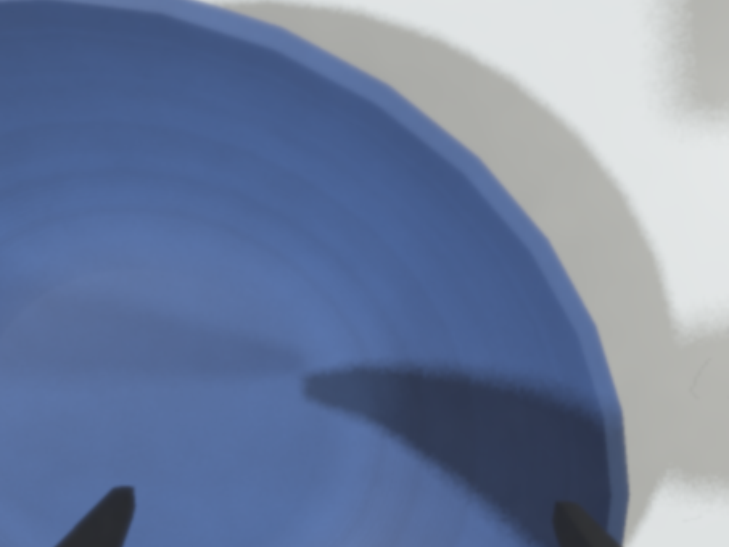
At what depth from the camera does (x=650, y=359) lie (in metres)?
0.145

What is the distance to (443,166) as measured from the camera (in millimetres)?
91

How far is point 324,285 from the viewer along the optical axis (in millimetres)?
129

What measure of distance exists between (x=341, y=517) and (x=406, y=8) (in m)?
0.115

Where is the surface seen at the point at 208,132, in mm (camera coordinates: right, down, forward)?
(-27, -25, 106)

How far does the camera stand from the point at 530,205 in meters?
0.132

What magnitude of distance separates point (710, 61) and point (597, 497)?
8.4cm

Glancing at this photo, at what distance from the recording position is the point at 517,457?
4.90 inches

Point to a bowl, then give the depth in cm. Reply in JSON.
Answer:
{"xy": [172, 340], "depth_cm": 13.5}

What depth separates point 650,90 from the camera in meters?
0.126

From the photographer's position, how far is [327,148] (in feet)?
0.335

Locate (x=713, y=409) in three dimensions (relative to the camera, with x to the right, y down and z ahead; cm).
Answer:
(8.0, 3.1, 15.0)

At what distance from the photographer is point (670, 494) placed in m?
0.158
